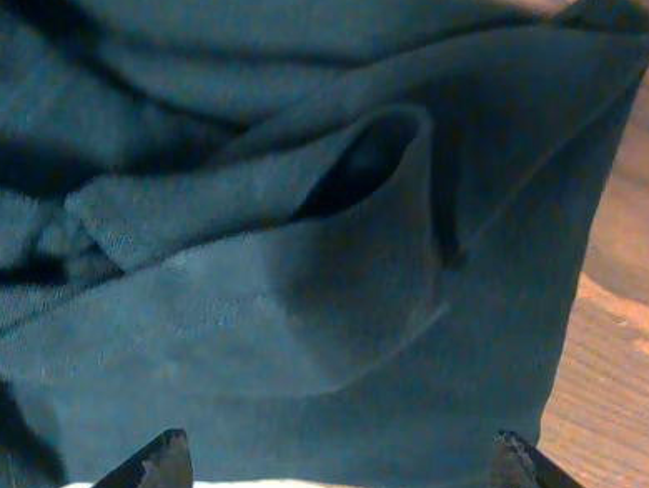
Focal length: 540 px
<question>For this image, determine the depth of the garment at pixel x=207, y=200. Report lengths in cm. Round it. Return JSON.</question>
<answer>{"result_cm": 15}</answer>
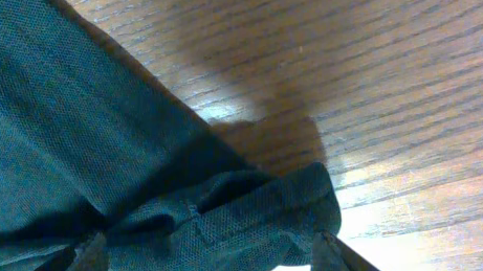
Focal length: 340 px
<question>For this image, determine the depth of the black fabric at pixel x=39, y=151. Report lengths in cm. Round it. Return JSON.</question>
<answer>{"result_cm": 13}</answer>
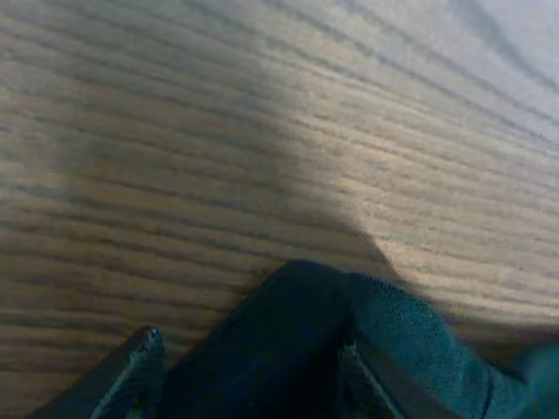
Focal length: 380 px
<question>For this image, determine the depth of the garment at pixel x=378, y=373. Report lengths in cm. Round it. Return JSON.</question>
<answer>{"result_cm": 7}</answer>
